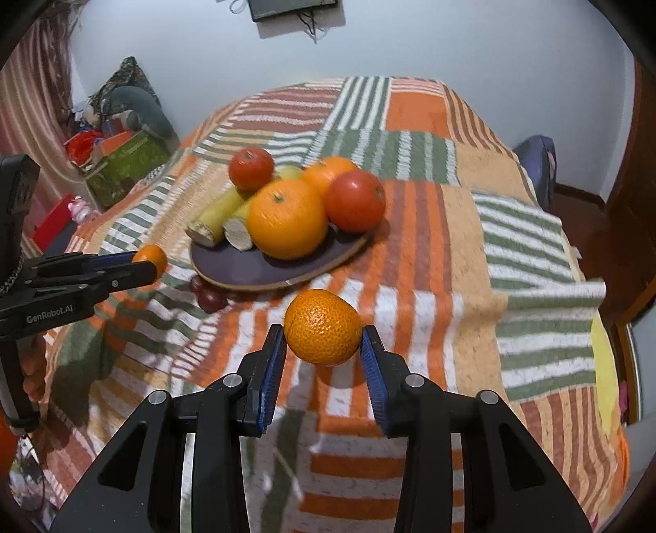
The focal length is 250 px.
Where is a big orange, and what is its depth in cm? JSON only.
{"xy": [322, 326], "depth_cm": 10.1}
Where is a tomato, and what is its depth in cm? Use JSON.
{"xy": [251, 165], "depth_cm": 22.0}
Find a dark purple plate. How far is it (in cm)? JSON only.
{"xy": [231, 269], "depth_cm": 21.5}
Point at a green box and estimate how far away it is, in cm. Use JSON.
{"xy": [112, 178], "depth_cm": 101.0}
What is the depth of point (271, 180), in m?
0.241
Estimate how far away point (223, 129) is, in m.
0.396
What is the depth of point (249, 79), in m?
0.987
